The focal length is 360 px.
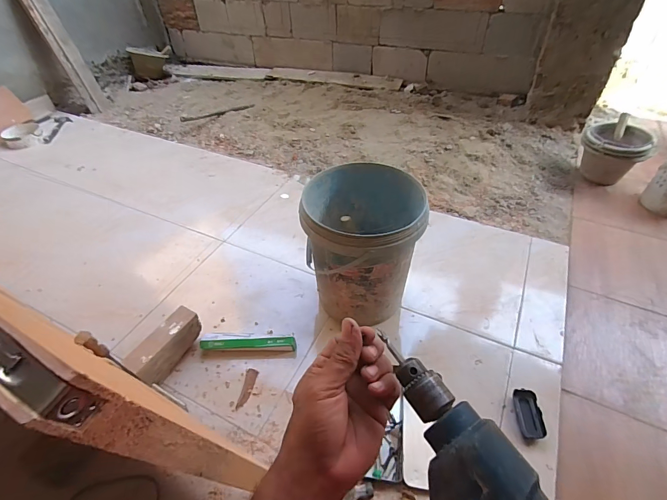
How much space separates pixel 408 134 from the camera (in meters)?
1.780

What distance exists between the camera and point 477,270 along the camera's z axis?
1190 mm

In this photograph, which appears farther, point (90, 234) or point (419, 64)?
point (419, 64)

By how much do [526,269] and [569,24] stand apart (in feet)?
4.061

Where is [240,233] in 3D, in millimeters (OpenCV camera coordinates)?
(-346, -61, 1337)

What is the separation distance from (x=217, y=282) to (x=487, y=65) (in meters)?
1.902

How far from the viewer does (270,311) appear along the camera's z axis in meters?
1.074

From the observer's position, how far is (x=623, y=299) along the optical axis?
3.770 feet

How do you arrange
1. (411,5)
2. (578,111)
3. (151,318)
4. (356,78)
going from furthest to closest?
(356,78), (411,5), (578,111), (151,318)

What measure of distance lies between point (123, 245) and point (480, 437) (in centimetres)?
133.3

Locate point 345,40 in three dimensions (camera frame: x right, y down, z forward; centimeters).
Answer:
(7.7, -130.6, 224.1)

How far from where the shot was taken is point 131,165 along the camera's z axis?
1648 mm

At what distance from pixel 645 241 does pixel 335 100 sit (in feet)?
5.214

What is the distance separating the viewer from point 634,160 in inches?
58.26

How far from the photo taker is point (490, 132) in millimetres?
1794

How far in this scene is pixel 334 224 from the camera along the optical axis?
1056 millimetres

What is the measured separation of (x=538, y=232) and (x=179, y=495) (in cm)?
137.4

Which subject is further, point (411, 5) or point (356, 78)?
point (356, 78)

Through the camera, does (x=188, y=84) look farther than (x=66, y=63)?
Yes

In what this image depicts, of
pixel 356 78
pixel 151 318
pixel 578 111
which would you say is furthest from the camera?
pixel 356 78

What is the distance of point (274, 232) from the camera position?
53.16 inches

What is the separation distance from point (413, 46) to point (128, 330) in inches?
83.23

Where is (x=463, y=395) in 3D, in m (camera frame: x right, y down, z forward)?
(0.319, 0.357, 0.880)
